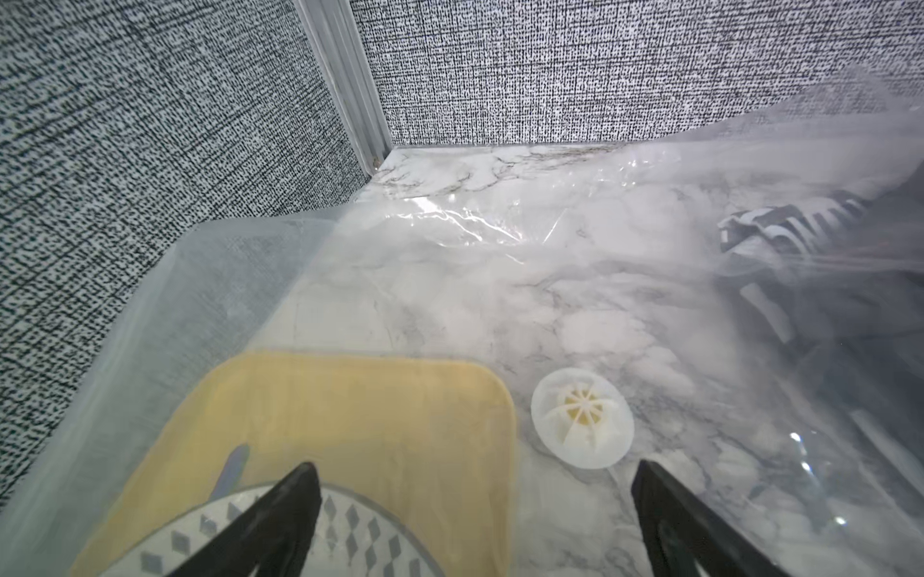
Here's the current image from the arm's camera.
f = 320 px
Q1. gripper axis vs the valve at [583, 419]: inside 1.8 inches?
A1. No.

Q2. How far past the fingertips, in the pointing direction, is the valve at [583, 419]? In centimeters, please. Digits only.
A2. 6.8

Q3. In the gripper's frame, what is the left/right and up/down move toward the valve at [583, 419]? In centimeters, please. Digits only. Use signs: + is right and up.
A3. [+6.2, -5.1]

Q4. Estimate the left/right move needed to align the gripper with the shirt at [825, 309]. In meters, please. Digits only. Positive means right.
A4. +0.219

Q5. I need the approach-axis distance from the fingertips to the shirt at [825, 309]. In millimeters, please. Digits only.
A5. 112

